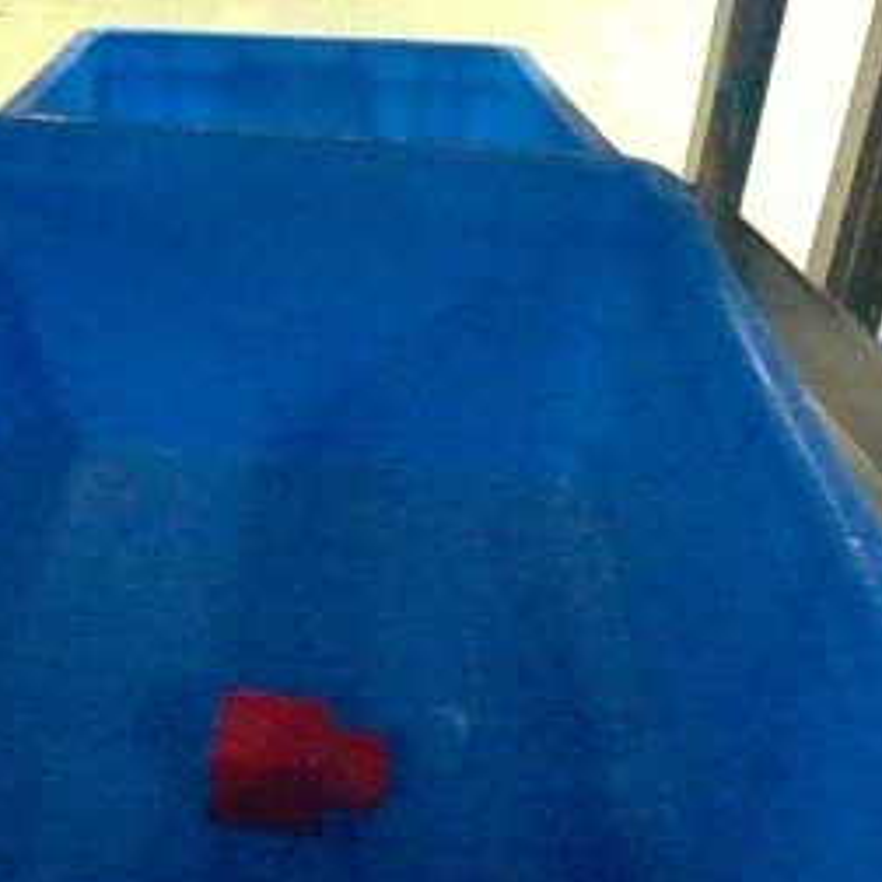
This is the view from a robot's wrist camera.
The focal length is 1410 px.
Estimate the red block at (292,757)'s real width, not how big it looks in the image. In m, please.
It's about 0.044 meters across.
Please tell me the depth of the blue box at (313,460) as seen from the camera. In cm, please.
66.4 centimeters, roughly.
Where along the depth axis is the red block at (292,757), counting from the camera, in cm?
It's roughly 45.9 centimeters from the lens.
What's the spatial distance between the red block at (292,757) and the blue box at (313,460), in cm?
Approximately 21.8 centimeters.
